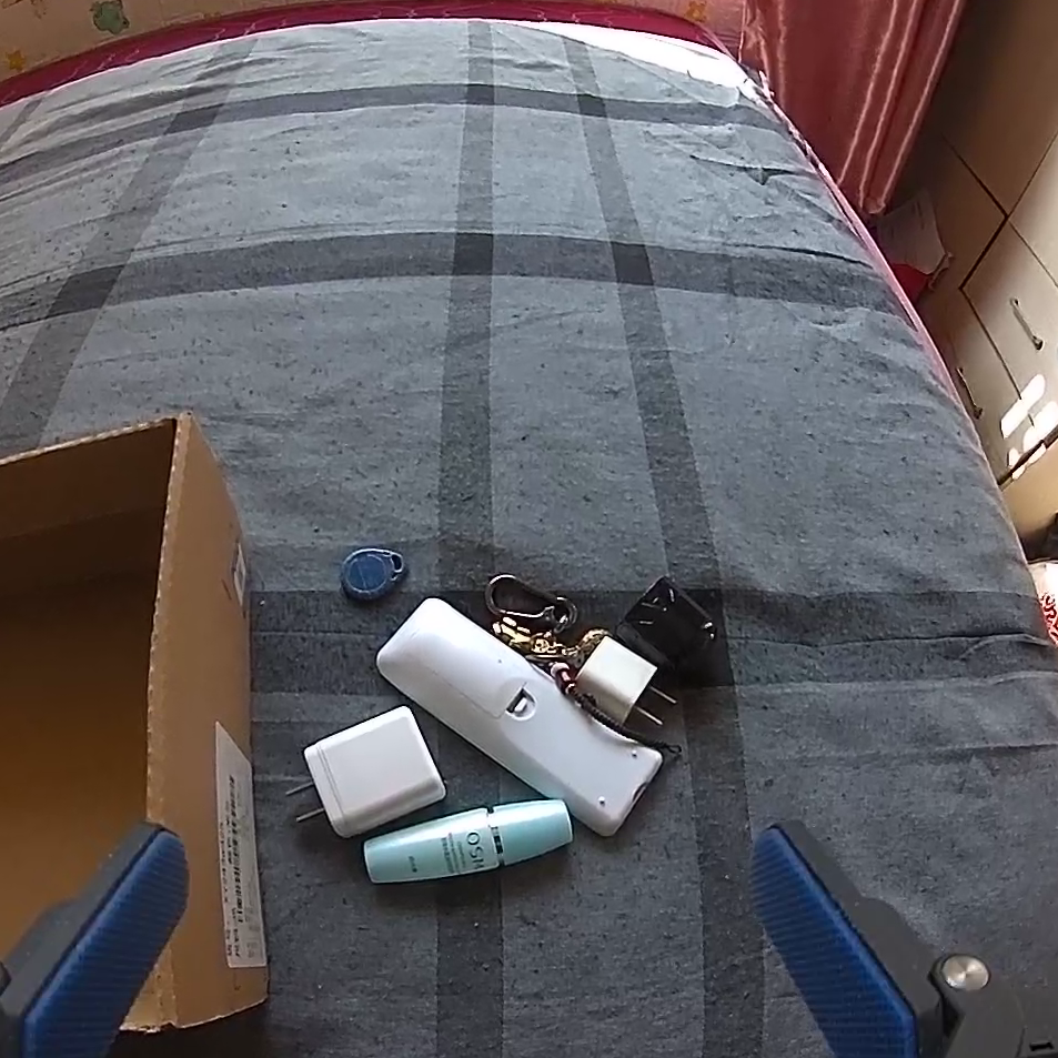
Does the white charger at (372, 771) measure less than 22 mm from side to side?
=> no
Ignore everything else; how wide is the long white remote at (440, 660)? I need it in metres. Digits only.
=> 0.045
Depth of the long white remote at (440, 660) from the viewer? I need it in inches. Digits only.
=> 12.2
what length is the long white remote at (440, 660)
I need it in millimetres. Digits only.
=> 134
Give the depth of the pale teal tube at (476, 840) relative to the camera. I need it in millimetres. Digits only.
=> 272
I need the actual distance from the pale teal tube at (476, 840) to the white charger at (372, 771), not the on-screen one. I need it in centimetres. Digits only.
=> 5.3
